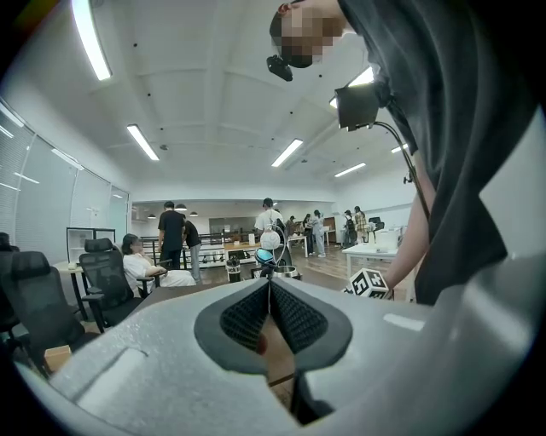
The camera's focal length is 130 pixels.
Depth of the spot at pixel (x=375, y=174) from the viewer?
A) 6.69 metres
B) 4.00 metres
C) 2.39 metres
B

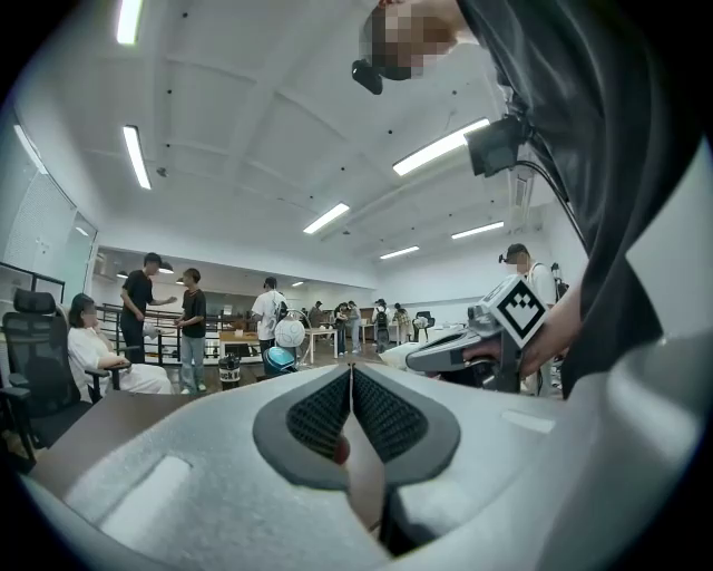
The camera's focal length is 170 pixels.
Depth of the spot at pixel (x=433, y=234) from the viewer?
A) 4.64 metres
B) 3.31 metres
A

